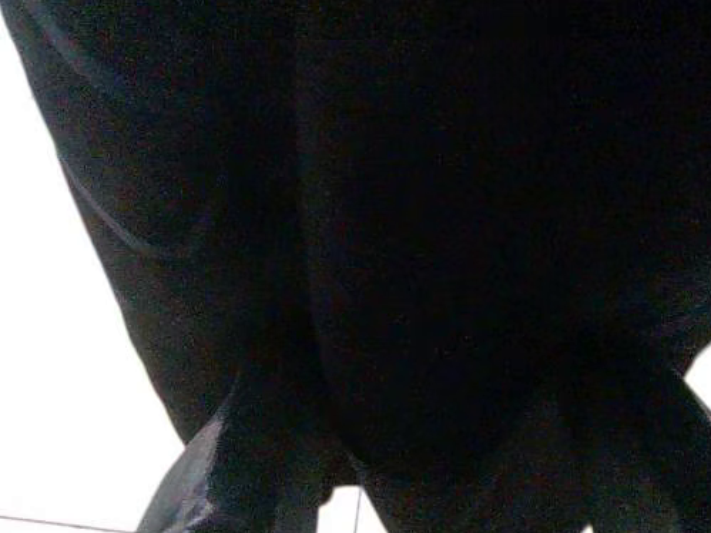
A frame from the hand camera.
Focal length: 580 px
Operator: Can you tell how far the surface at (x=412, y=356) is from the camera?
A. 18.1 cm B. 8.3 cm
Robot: B. 8.3 cm
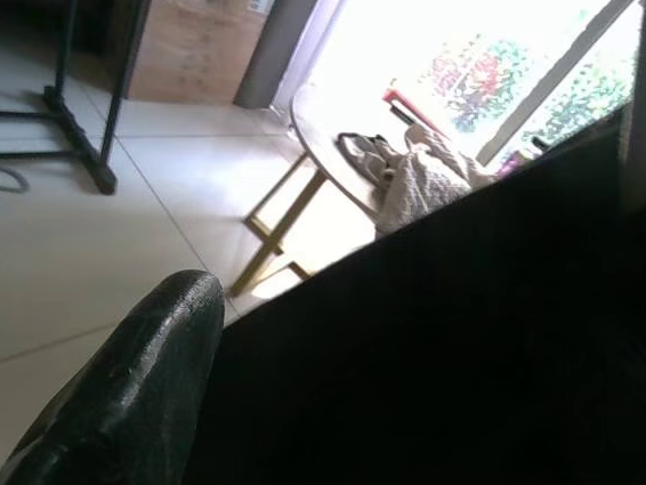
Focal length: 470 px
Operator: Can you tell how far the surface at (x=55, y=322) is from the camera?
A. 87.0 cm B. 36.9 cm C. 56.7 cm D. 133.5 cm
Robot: A. 87.0 cm
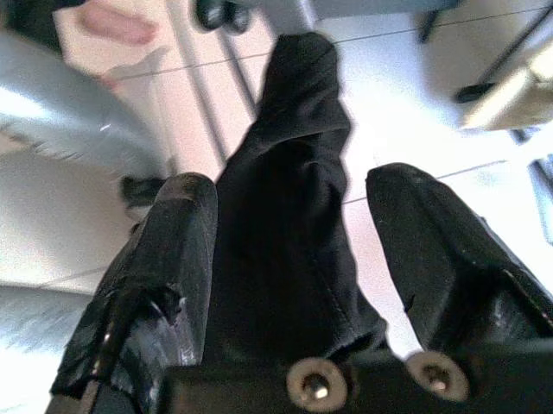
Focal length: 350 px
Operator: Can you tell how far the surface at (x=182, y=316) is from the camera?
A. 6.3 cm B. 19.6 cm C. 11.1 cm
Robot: A. 6.3 cm
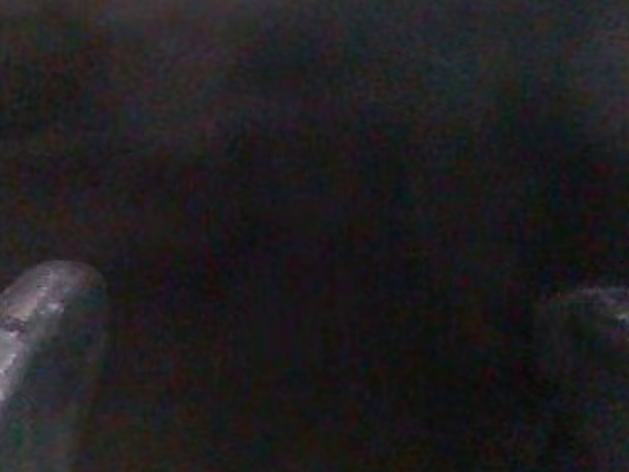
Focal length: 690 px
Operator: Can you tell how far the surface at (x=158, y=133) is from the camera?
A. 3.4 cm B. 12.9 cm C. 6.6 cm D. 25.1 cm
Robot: B. 12.9 cm
